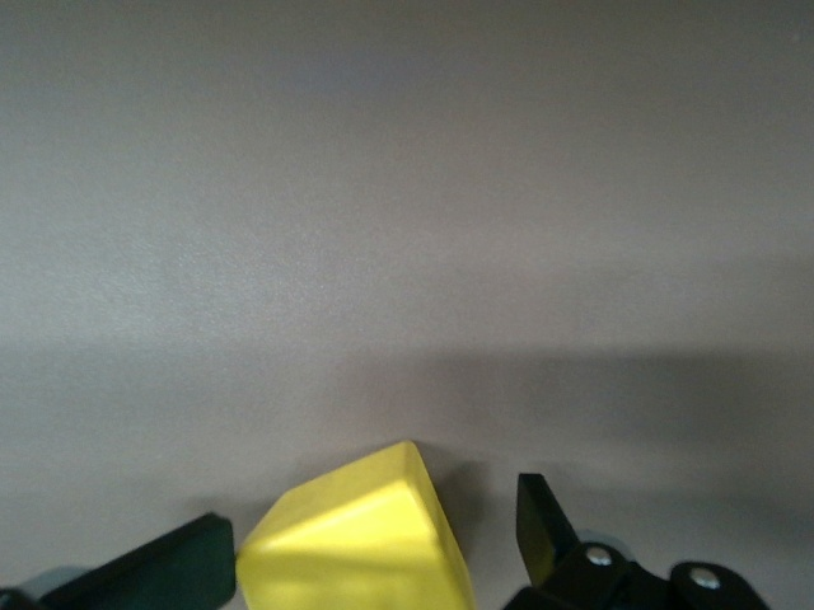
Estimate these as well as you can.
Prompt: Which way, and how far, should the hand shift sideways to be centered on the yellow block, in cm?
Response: 0.3cm left

